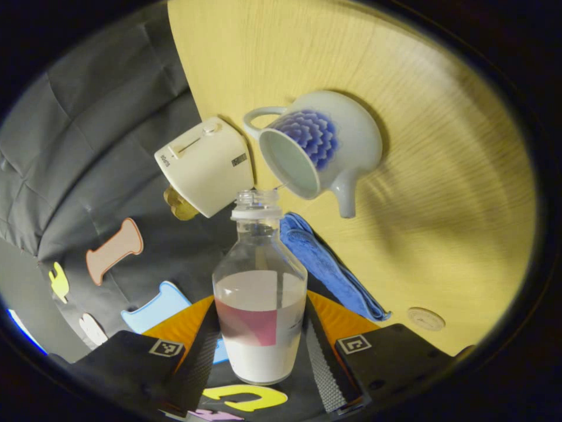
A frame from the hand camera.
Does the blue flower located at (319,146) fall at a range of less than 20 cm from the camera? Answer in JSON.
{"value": true}

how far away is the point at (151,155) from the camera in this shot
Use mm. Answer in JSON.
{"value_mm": 492}

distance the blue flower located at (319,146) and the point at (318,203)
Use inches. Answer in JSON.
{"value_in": 8.8}

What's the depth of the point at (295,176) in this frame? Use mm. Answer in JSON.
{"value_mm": 136}

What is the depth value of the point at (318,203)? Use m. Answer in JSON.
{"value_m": 0.313}

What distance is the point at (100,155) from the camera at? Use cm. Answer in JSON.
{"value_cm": 38.1}

